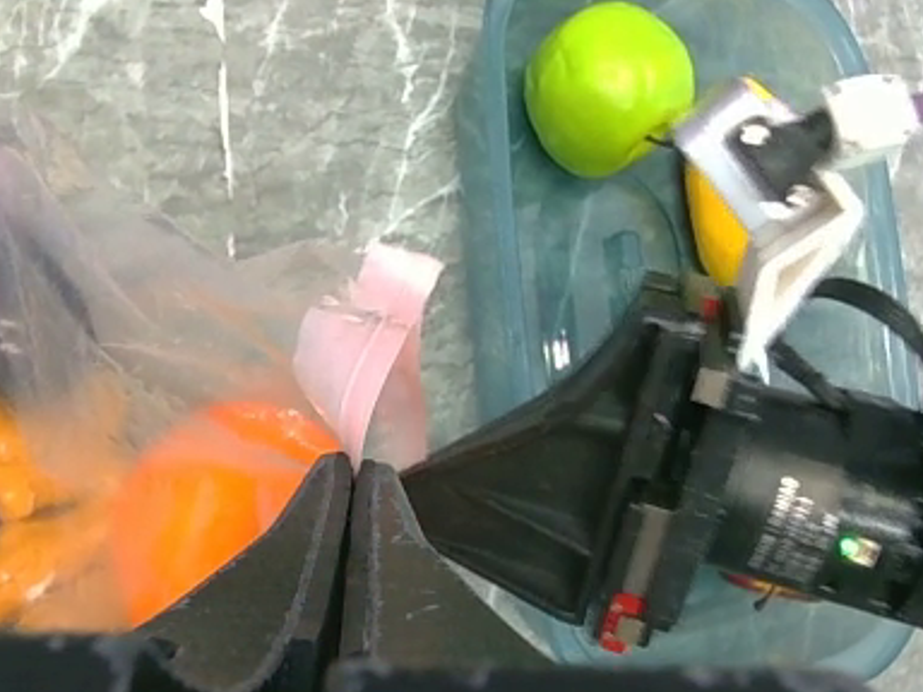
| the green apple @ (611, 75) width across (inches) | 3.1 |
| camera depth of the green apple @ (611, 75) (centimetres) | 42.4 |
